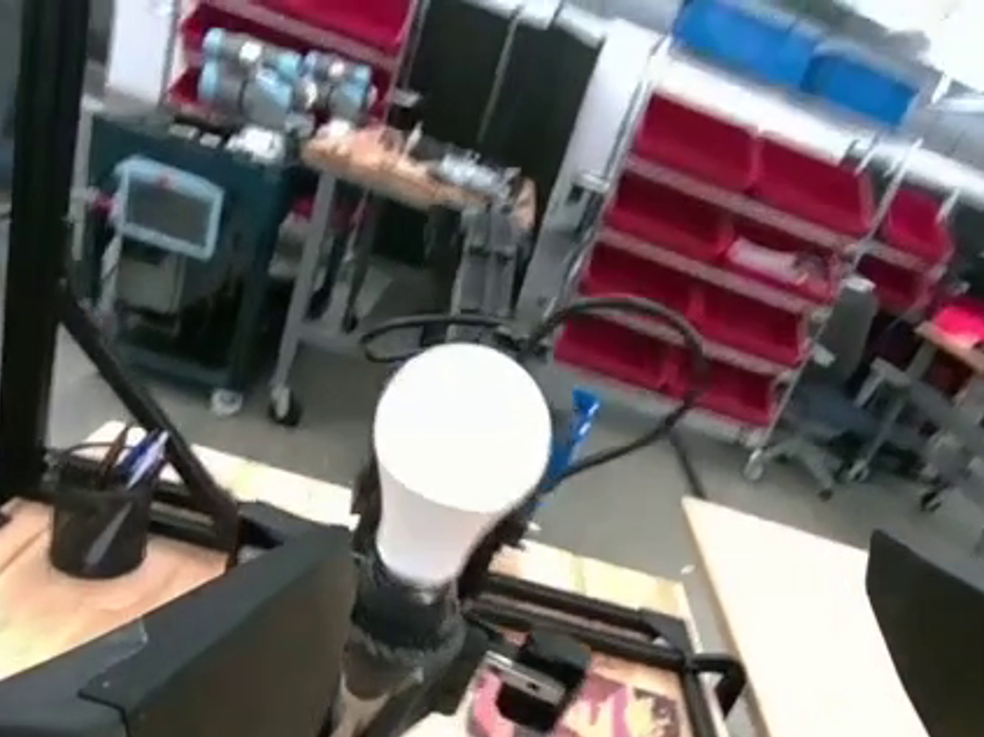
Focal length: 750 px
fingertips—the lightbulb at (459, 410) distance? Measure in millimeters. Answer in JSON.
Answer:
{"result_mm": 140}
